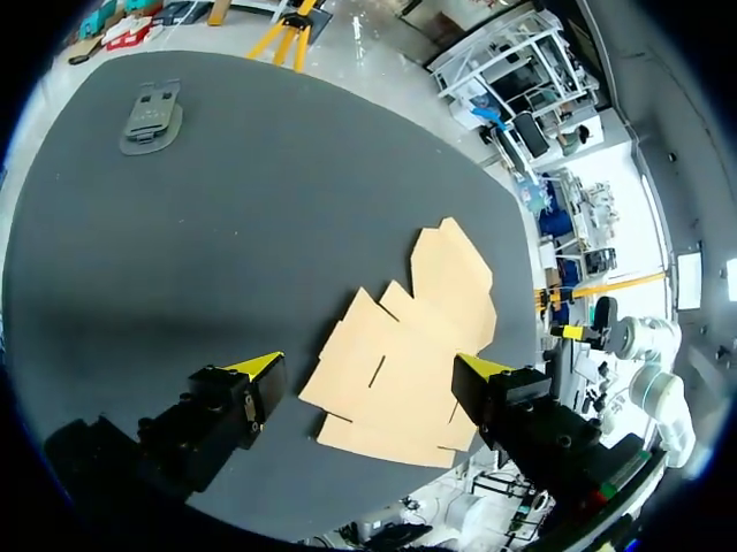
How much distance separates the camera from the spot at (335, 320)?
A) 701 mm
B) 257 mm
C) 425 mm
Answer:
B
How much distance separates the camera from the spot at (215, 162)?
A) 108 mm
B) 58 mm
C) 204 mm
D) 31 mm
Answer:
C
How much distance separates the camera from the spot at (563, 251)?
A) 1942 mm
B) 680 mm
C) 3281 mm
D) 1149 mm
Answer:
C
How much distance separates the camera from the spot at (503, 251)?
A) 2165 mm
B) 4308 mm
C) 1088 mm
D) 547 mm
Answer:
D
